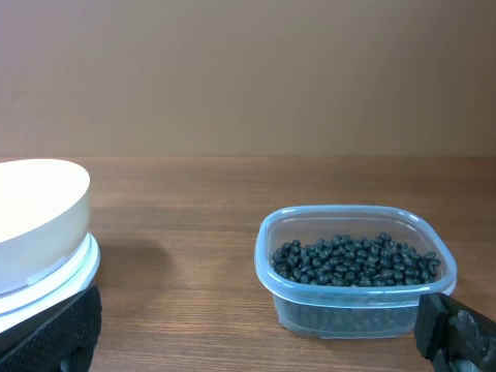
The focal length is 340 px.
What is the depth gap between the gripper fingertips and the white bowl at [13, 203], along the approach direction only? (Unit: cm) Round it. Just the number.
25
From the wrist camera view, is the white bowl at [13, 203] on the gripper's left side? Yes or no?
Yes
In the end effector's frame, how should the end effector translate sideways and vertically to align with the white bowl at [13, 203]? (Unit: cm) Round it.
left 28, then down 10
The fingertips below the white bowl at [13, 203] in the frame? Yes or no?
Yes
